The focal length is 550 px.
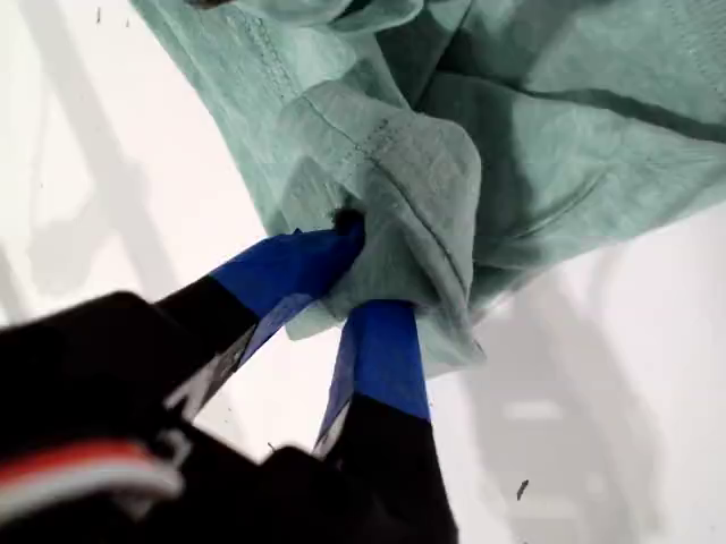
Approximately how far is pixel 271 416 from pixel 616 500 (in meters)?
0.18

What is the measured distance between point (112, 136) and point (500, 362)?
0.23 meters

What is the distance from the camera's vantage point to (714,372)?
203 millimetres

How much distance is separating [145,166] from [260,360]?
120 mm

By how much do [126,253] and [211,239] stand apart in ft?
0.22

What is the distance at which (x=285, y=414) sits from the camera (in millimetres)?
311

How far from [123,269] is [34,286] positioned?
93mm

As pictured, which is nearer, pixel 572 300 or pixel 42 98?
pixel 572 300

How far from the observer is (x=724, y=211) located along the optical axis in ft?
0.60

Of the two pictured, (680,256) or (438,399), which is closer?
(680,256)

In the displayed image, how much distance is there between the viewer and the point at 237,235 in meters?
0.28

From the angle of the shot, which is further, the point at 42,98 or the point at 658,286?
the point at 42,98

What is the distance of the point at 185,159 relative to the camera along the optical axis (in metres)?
0.28

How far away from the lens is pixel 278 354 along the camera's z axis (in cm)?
29.7

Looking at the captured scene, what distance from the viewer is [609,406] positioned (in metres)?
0.23

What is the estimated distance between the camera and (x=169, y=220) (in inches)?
11.79

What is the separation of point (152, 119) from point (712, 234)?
9.81 inches

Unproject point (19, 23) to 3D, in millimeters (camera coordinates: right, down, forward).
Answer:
(-182, -133, 299)

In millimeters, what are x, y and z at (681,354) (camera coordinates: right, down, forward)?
(118, 30, 206)

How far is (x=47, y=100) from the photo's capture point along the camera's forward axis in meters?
0.31

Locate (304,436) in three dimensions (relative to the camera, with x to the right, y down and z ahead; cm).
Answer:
(-3.1, 9.2, 31.1)
